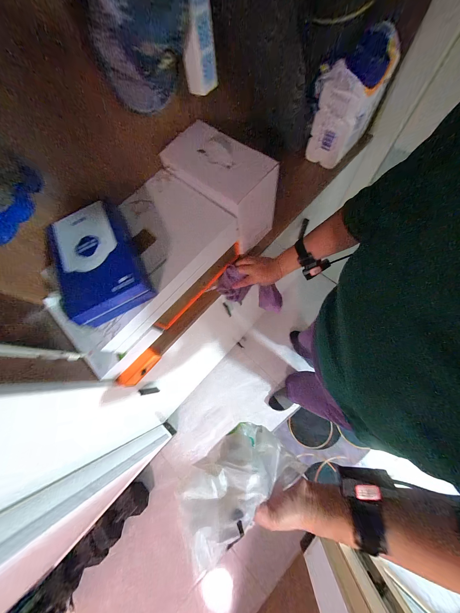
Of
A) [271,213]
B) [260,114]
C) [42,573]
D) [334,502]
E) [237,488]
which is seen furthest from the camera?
[42,573]

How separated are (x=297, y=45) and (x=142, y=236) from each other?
20.19 inches

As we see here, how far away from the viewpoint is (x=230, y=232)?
1.460 feet

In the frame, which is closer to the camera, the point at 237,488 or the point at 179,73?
the point at 237,488

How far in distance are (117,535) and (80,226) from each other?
58.95 inches

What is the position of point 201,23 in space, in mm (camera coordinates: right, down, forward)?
(-45, -444, 321)

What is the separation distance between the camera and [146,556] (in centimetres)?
103.9

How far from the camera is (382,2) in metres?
0.42

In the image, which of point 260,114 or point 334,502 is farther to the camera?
point 260,114

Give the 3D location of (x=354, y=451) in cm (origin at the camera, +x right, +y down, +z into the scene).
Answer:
(66.7, 78.1, 110.0)

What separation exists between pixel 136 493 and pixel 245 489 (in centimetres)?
126.9

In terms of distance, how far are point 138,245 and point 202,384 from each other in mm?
1011

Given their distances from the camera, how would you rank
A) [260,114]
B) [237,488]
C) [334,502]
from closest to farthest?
[237,488] → [334,502] → [260,114]

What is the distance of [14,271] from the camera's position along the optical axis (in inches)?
16.54

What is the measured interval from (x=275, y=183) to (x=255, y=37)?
26.9cm

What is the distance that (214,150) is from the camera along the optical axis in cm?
44.2

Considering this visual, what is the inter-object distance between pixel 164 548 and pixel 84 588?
43.2cm

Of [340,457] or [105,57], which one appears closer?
[105,57]

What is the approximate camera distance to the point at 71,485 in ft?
1.97

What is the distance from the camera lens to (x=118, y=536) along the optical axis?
3.415 feet

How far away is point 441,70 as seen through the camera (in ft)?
1.72

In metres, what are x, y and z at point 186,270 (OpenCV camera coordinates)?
(-0.089, -0.074, 0.417)

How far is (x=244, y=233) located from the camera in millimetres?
499
